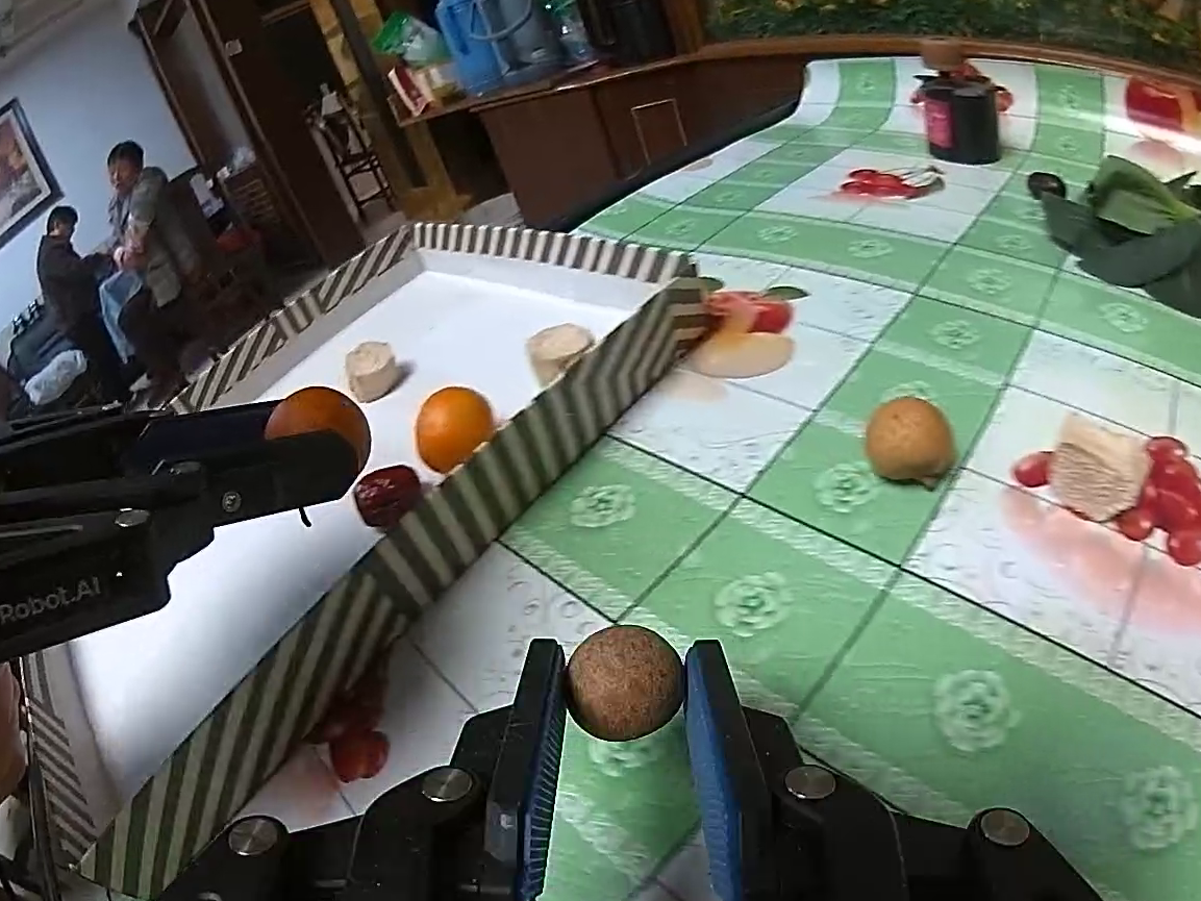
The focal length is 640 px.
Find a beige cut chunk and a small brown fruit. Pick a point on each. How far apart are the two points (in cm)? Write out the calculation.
Beige cut chunk: pixel (1102, 466), depth ≈ 14.7 cm
Small brown fruit: pixel (621, 672), depth ≈ 11.2 cm
Offset in the image plane ≈ 14.6 cm
Depth offset = 14.7 - 11.2 = 3.5 cm
Straight-line distance = √(offset in the image plane² + depth offset²) = √(14.6² + 3.5²) = 15.0 cm
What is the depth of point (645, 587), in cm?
19.1
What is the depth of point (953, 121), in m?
0.342
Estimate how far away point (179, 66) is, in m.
2.966
